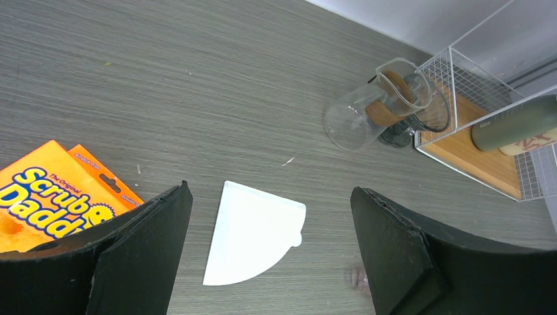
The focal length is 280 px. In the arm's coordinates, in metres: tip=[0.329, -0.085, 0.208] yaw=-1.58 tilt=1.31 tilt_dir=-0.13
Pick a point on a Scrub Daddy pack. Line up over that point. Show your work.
Scrub Daddy pack: at (62, 193)
Spot straight below the gripper: (200, 239)
Gap right in the picture ≈ -0.126 m
Gap up in the picture ≈ 0.026 m
Picture right, in the arm's axes = (cos(yaw), sin(yaw)) = (cos(-1.58), sin(-1.58)) = (-0.009, -1.000)
Picture up, in the arm's axes = (-sin(yaw), cos(yaw)) = (1.000, -0.009)
Move = gap right · picture right + gap up · picture up = -0.126 · (-0.009, -1.000) + 0.026 · (1.000, -0.009) = (0.027, 0.126) m
New position = tip + move = (0.329, -0.085) + (0.027, 0.126) = (0.356, 0.041) m
Distance to move = √(0.027² + 0.126²) = 0.129 m
Lined up before moving (within 0.02 m)? 0.129 ≥ 0.02, so no
